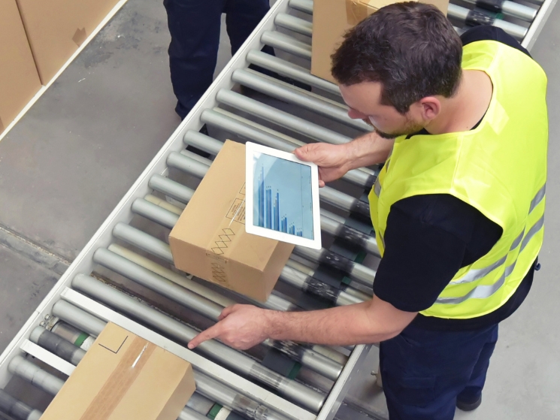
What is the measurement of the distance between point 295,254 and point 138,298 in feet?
1.76

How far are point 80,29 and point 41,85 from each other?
34cm

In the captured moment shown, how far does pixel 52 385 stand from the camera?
101 inches

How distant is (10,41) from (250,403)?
1948 mm

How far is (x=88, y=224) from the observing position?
3.57m

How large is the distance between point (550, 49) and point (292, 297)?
2039 mm

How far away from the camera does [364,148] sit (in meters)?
2.54

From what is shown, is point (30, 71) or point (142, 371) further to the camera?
point (30, 71)

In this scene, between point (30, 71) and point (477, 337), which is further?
point (30, 71)

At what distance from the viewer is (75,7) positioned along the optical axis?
395 cm

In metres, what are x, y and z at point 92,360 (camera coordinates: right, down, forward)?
(-0.52, 0.42, 2.39)

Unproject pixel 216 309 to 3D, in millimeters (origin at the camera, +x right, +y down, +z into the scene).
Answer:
(-198, 310, 2690)

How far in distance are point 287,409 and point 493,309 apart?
647mm

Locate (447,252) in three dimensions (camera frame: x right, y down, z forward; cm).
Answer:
(34, 9, 178)

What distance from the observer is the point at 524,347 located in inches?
128

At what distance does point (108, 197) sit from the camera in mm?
3650

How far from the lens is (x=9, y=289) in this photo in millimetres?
3379

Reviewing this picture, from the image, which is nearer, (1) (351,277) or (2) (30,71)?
(1) (351,277)

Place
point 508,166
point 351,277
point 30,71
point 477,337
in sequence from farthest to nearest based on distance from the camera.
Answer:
point 30,71 > point 351,277 > point 477,337 > point 508,166

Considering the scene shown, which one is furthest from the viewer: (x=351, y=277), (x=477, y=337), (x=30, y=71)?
(x=30, y=71)

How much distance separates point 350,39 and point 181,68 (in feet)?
6.15

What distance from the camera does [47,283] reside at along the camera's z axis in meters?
3.41

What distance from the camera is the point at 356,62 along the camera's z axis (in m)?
1.74
